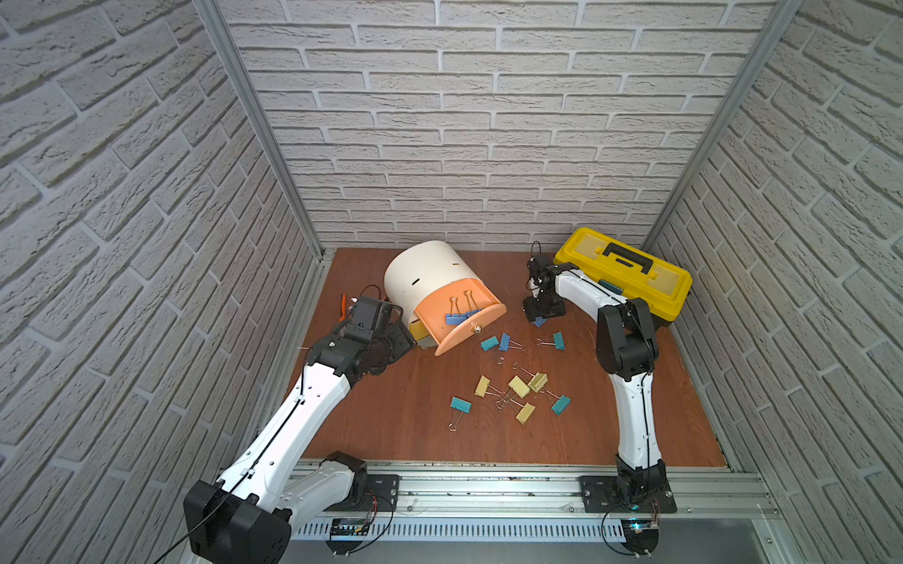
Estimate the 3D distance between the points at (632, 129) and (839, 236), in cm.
51.0
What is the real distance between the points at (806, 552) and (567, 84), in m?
1.128
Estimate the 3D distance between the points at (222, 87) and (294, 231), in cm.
43.4
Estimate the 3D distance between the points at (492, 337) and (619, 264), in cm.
41.7
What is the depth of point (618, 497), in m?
0.731
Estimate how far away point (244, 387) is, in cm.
86.1
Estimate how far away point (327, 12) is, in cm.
72.3
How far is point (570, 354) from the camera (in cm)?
98.5
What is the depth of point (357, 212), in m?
1.141
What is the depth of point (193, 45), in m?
0.689
